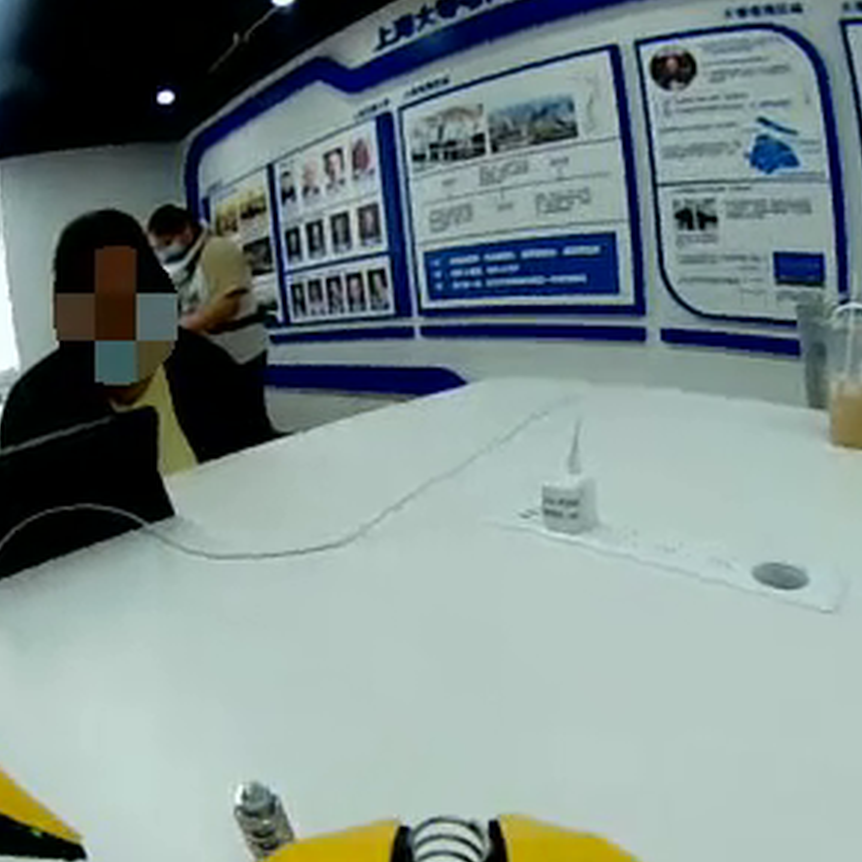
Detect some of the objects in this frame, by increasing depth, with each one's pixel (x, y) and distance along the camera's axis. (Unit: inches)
1. small silver metal cylinder: [262, 819]; 6.6 in
2. white power strip: [789, 579]; 14.7 in
3. white power adapter: [570, 505]; 18.1 in

